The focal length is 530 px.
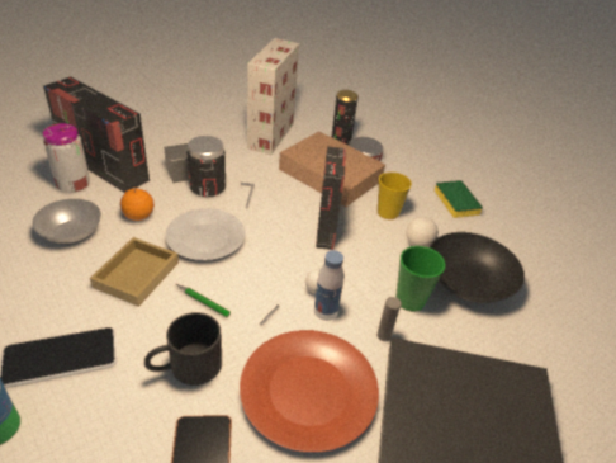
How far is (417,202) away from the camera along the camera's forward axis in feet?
3.875

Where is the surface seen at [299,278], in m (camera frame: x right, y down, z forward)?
(-0.015, 0.087, 0.972)

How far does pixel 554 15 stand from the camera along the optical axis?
2297mm

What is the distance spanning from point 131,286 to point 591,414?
77.7cm

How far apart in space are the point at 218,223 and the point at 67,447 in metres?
0.489

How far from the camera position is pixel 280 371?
812 millimetres

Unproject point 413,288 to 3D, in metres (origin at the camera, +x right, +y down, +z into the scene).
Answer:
(0.179, 0.096, 0.884)

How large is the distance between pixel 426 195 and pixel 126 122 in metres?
0.656

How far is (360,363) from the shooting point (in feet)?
2.698

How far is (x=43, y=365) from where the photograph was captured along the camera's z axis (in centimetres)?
78.2

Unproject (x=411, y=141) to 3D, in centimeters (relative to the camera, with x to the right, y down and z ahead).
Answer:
(27.0, -23.4, 138.2)

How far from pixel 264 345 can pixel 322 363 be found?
9.6 centimetres

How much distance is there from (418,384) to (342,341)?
0.140 metres

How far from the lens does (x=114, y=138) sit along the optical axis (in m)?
1.031

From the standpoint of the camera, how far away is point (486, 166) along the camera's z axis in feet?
4.326

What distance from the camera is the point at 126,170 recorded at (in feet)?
3.571

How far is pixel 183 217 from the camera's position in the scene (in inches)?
41.42
